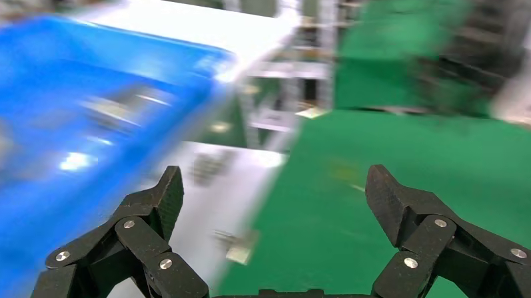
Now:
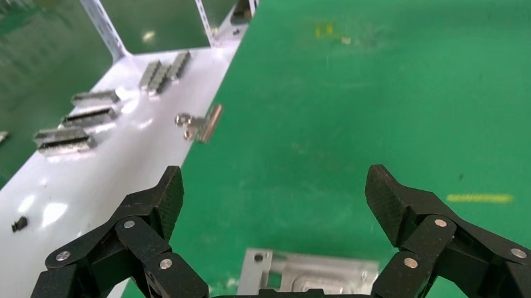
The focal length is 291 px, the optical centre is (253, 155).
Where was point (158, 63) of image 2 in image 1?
[207, 157]
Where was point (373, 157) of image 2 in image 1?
out of view
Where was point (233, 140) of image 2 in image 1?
[264, 271]
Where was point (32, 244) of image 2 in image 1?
out of view
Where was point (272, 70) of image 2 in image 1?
[301, 206]
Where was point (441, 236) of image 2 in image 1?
on the gripper
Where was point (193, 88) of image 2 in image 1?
[232, 187]
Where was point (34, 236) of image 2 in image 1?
out of view
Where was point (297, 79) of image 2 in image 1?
[320, 221]
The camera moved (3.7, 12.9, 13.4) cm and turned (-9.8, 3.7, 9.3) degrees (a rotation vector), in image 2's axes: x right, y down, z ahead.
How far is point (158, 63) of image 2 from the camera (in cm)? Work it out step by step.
Same point in image 1: (207, 157)
Lens distortion: small
Corrected for the turn = (207, 157) rotated by (9.8, -3.7, -9.3) degrees = (184, 116)
Parallax in y = 116 - 63 = 53 px
Pixels from centre = 116 - 155 = -39 px
Depth = (focal length · move down - pixels from centre · move ahead) / parallax = (291 · 12.9 - (-39) · 13.4) / 53 = (3753.9 - (-522.6)) / 53 = 4276.5 / 53 = 80.7 cm
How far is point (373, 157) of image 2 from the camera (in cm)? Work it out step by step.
Same point in image 1: out of view, so can't triangulate
Depth by eye ≈ 32.4 cm
